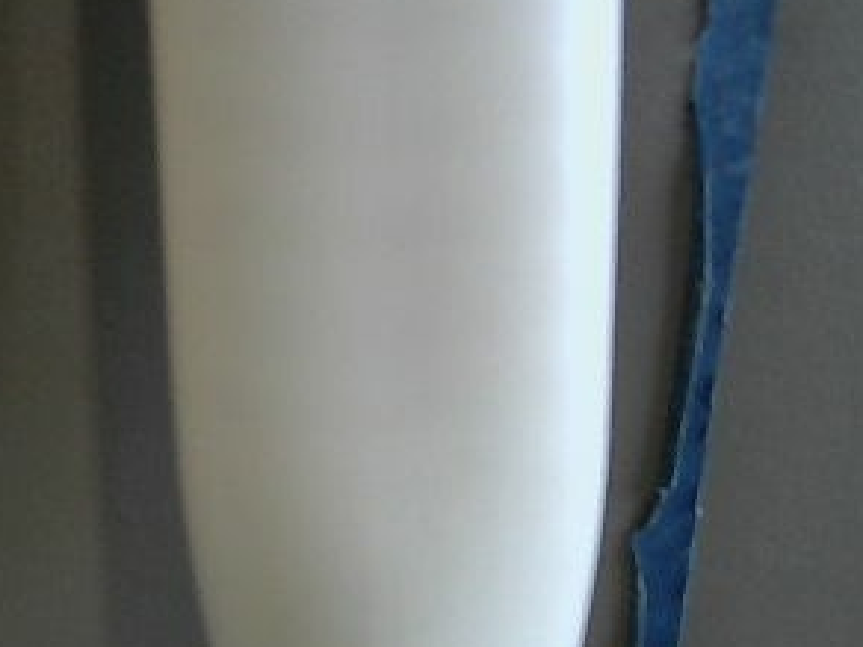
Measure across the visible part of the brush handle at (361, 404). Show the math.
True size ≈ 3.5 cm
Edges: (178, 404), (607, 404)
Size in pixels = 607 − 178 = 429 px
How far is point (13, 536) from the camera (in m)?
0.209
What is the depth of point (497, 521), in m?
0.106
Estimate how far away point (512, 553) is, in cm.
10.7
